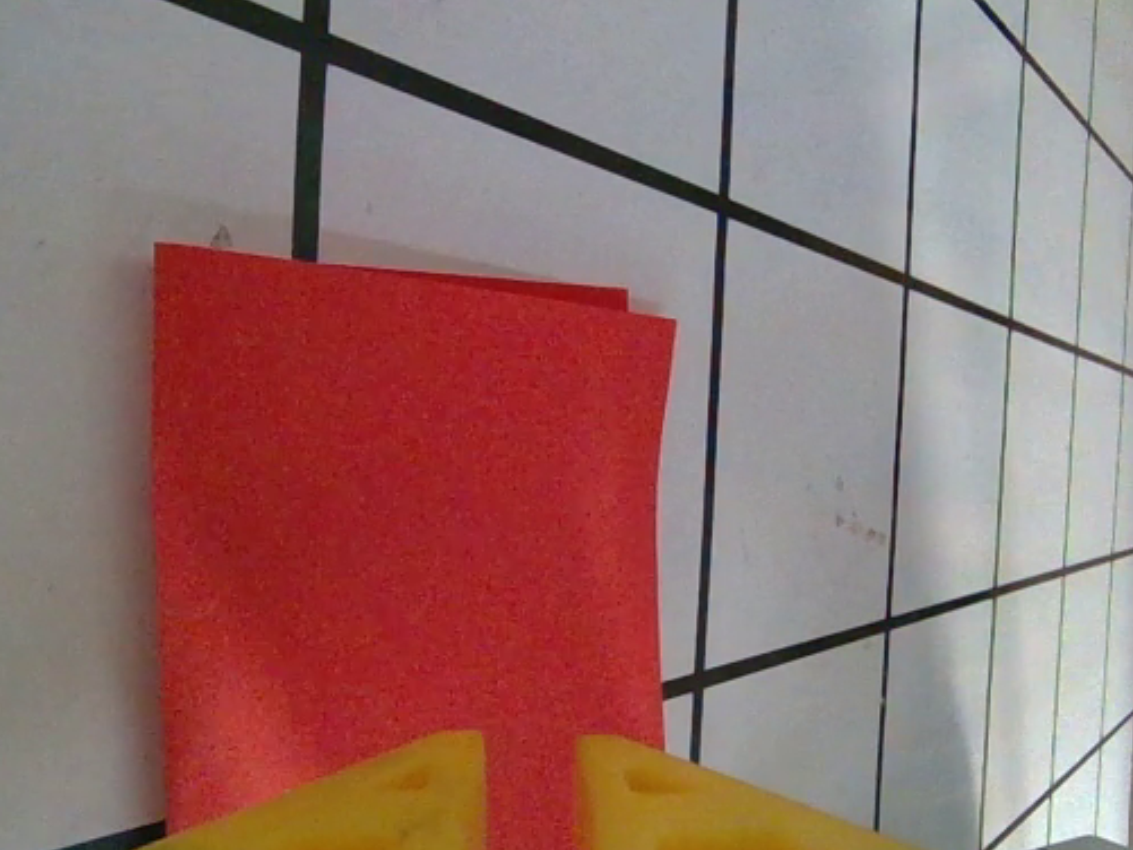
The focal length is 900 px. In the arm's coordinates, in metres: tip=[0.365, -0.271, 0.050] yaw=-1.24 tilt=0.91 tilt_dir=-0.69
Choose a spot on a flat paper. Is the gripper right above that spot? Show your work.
Flat paper: pixel (408, 539)
Spot straight below the gripper: (312, 698)
Error right in the picture ≈ 0.016 m
Error up in the picture ≈ 0.020 m
Picture right, in the arm's axes = (cos(yaw), sin(yaw)) = (cos(-1.24), sin(-1.24)) = (0.325, -0.946)
Picture up, in the arm's axes = (-sin(yaw), cos(yaw)) = (0.946, 0.325)
Move = error right × picture right + error up × picture up = 0.016 × (0.325, -0.946) + 0.020 × (0.946, 0.325) = (0.024, -0.009) m
Target = tip + move = (0.365, -0.271) + (0.024, -0.009) = (0.389, -0.280) m
Length of the move = √(0.024² + (-0.009)²) = 0.026 m
Lined up (within 0.02 m)? 0.026 ≥ 0.02, so no
